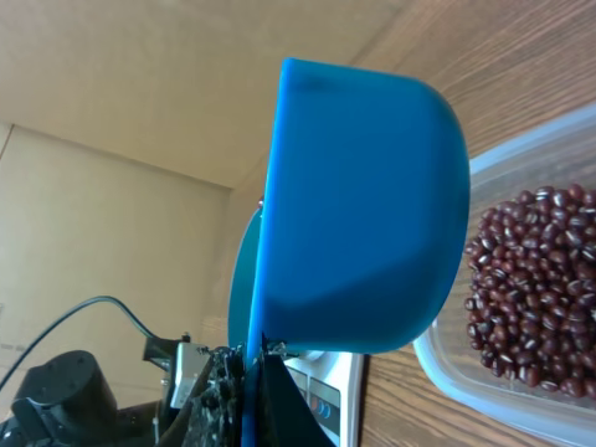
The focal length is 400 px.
ok so the point at [217, 293] and the point at [308, 108], which one is further away from the camera in this shot -> the point at [217, 293]
ok so the point at [380, 199] and the point at [489, 422], which one is further away from the camera in this shot -> the point at [489, 422]
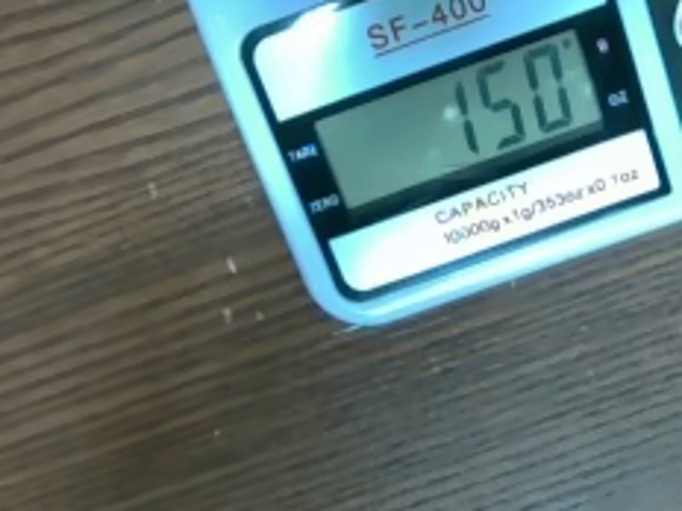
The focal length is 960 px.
ok so the point at [633, 27] and the point at [245, 160], which one is further away from the camera in this shot -> the point at [245, 160]
